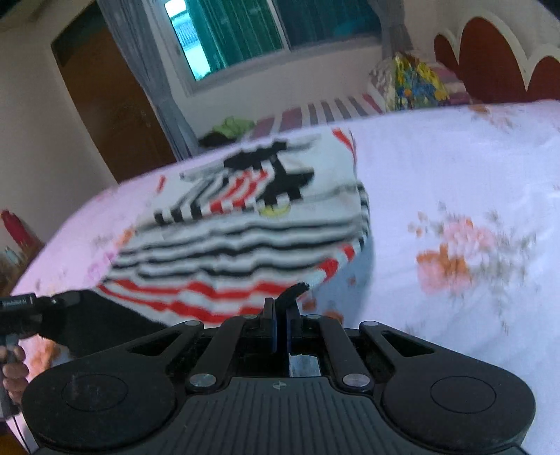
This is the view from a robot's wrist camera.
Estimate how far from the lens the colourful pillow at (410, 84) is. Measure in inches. 42.3 inches
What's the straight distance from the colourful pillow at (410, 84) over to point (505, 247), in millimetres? 1280 millimetres
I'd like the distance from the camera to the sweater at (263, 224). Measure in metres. 0.363 metres
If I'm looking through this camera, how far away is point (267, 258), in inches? 12.2 inches
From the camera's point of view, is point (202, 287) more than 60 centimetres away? no
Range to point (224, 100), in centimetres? 183.0 centimetres
